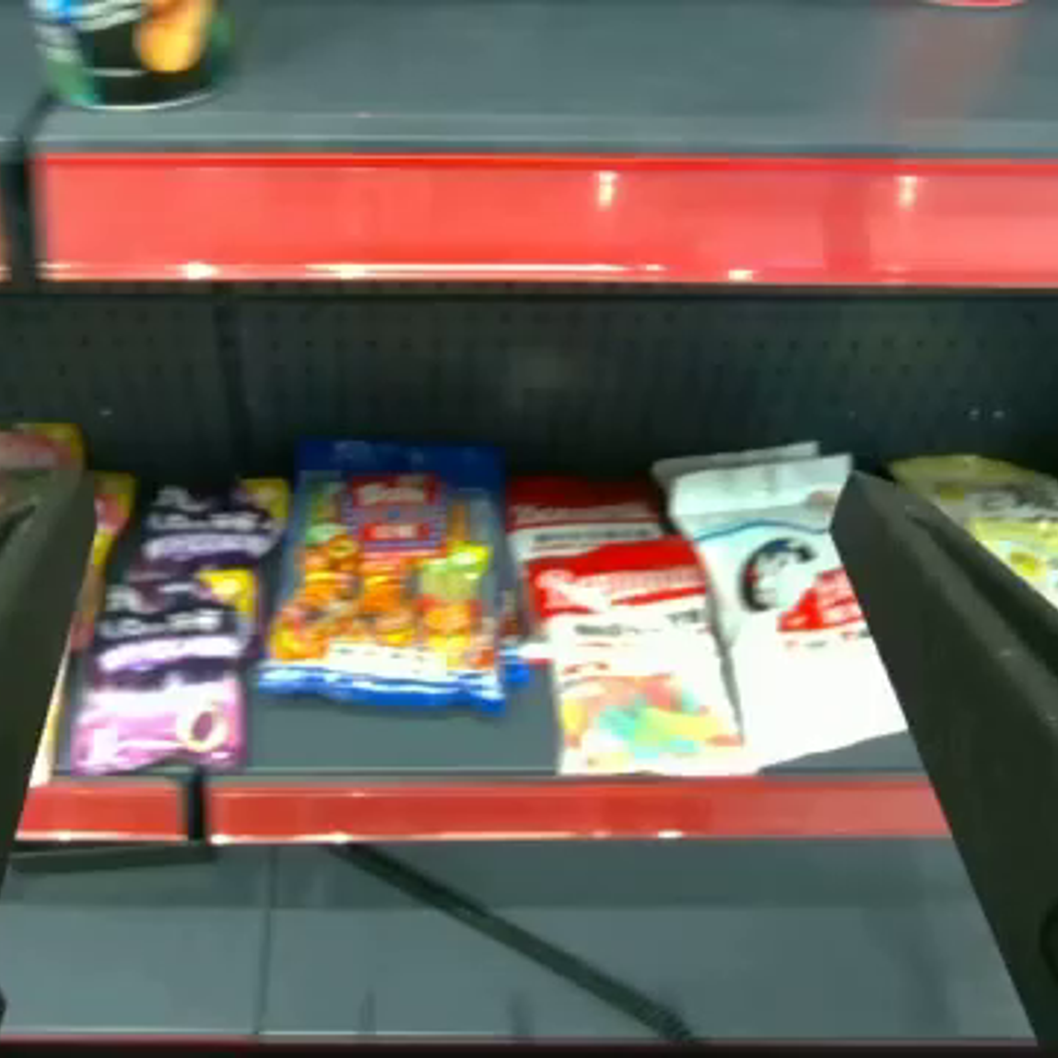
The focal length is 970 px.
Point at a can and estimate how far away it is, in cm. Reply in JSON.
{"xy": [136, 54], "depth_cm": 32.4}
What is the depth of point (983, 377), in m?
0.755
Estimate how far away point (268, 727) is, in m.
0.636
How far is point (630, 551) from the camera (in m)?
0.697
